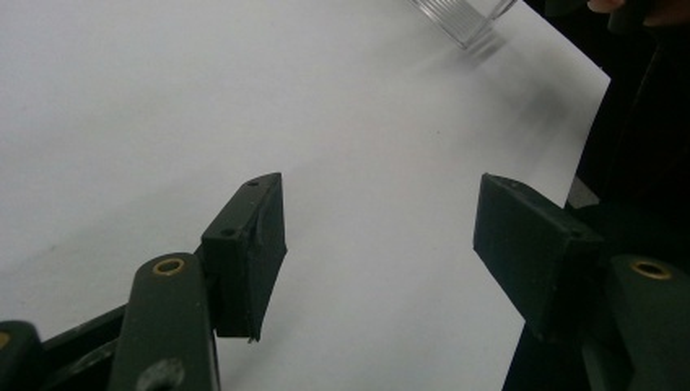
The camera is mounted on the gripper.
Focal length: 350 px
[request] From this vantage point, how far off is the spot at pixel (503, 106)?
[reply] 32.3 cm.
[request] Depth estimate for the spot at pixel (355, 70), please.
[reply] 25.7 cm.
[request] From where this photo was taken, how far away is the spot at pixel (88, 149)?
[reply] 15.2 cm.
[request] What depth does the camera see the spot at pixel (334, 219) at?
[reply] 18.8 cm.
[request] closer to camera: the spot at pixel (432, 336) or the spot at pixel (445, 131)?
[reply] The spot at pixel (432, 336).
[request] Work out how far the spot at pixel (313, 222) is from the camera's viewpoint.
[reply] 18.1 cm.
